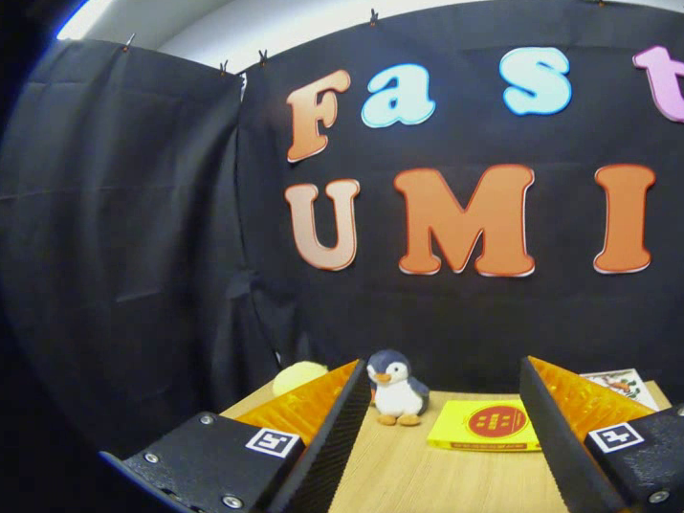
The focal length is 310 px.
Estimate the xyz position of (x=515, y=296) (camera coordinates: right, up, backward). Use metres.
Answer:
(0.424, -0.122, -0.692)

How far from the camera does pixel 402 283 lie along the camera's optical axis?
881 mm

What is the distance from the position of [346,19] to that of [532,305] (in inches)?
52.44

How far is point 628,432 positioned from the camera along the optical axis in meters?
0.051

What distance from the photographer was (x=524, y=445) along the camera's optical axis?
0.414 m

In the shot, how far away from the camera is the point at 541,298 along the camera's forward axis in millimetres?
651

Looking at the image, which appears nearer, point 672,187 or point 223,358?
point 672,187

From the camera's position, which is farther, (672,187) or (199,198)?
(199,198)

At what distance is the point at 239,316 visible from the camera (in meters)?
1.255

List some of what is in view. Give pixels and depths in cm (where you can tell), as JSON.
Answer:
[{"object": "small penguin plush", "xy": [398, 389], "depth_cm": 67.2}, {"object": "bench", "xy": [432, 501]}, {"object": "printed card", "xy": [616, 383], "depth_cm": 43.1}, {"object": "flat yellow packet", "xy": [488, 426], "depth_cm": 50.0}]

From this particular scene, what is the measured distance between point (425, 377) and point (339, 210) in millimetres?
658

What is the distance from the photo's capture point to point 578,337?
605 mm

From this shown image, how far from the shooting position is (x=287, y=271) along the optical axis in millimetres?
1178

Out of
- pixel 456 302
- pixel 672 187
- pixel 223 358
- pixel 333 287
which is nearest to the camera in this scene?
pixel 672 187

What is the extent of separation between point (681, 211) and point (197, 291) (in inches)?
62.01

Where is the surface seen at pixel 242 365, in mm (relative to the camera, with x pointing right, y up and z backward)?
(-465, -528, -1254)

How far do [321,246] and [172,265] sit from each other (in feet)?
1.913

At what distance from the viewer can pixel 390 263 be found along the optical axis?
2.921 feet
